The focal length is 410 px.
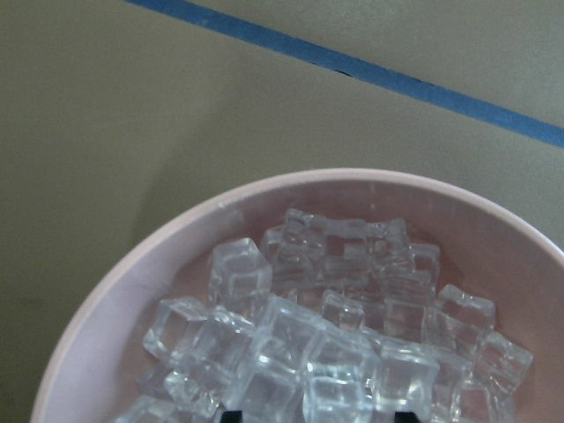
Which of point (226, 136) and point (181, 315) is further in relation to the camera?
point (226, 136)

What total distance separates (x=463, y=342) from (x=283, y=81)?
0.154m

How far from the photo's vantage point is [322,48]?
0.709ft

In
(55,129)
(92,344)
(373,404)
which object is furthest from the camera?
(55,129)

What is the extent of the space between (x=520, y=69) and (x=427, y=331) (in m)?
0.151

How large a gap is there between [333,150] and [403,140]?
0.038 m

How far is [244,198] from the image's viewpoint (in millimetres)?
123

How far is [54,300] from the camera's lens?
219 millimetres

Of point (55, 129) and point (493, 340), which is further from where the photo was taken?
point (55, 129)

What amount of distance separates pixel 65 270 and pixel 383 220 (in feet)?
0.551

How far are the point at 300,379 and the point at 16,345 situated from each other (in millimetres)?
162

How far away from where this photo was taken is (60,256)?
21.8cm

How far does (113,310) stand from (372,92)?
0.164 meters

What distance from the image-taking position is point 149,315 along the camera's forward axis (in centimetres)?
17.5

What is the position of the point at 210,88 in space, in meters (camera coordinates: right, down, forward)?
(-0.038, -0.064, 0.215)

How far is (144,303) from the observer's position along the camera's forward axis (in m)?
0.167

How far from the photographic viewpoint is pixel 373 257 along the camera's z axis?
7.06 inches

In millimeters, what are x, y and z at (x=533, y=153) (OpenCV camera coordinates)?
(138, -31, 224)

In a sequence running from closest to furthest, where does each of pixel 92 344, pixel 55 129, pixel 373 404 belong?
1. pixel 92 344
2. pixel 373 404
3. pixel 55 129

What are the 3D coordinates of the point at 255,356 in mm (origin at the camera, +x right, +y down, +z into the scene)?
(-11, 59, 163)

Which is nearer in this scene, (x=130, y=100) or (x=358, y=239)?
(x=358, y=239)

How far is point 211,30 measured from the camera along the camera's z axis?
213mm

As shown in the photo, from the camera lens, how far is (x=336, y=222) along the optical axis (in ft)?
0.570
